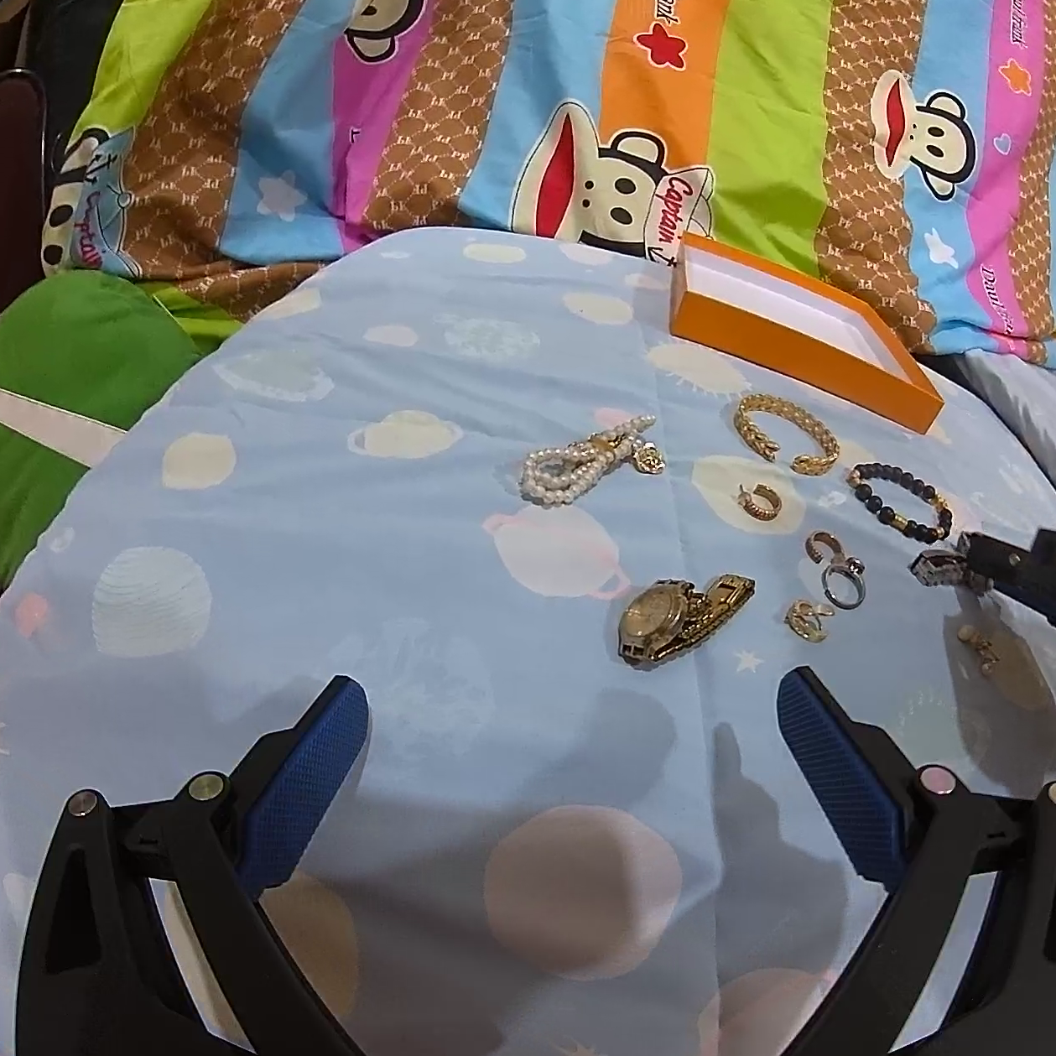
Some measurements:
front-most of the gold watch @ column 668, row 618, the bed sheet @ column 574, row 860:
the bed sheet
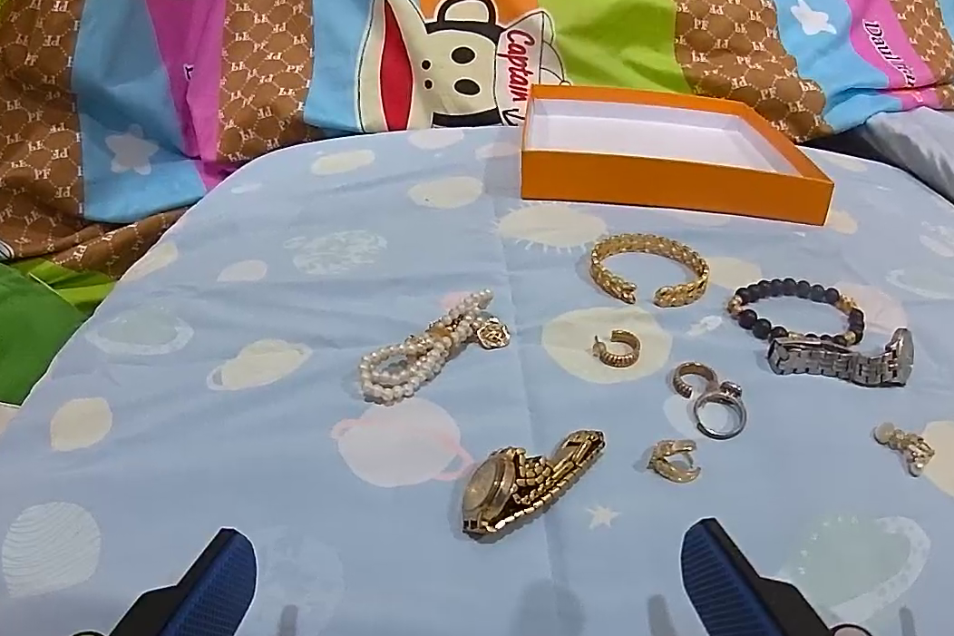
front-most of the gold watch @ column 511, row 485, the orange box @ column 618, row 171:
the gold watch
